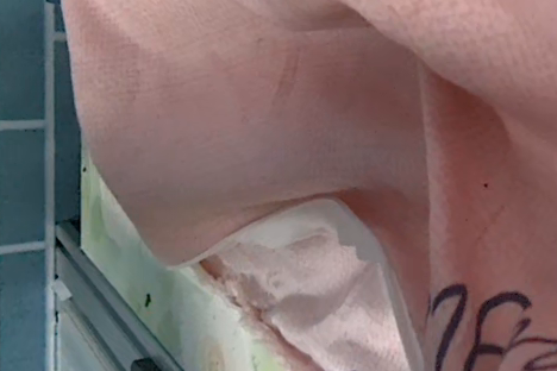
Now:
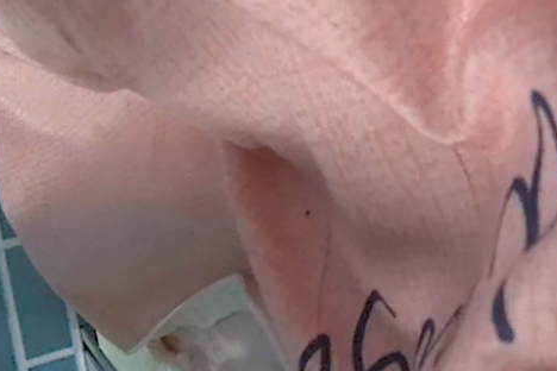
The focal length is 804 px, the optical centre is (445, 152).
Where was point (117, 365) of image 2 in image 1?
[105, 271]
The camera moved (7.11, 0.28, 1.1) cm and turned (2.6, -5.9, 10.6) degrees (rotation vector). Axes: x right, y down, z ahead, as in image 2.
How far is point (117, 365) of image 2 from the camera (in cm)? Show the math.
Match in image 1: (105, 271)
Lens distortion: small, but non-square pixels can throw off triangulation
Estimated depth ≈ 54.3 cm
